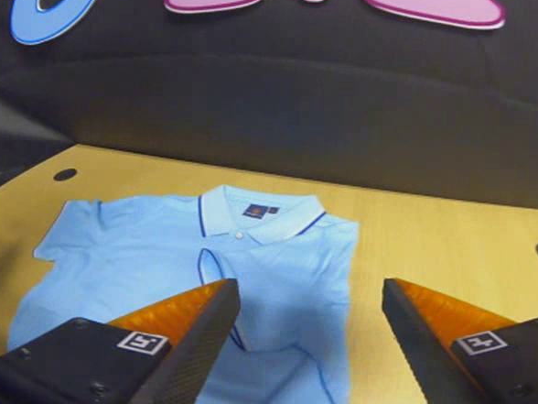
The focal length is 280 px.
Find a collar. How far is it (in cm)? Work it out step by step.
Pixel: (303, 211)
Endpoints: (198, 209), (313, 222)
Size in pixels = √((313 - 198)² + (222 - 209)²) = 116 px
True size ≈ 16.0 cm
Depth = focal length · true size / size in pixels = 280 · 16.0 / 116 = 38.6 cm
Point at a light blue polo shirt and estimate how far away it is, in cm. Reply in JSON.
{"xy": [140, 247], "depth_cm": 29.1}
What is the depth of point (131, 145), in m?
0.456
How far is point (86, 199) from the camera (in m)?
0.353
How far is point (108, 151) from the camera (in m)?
0.465
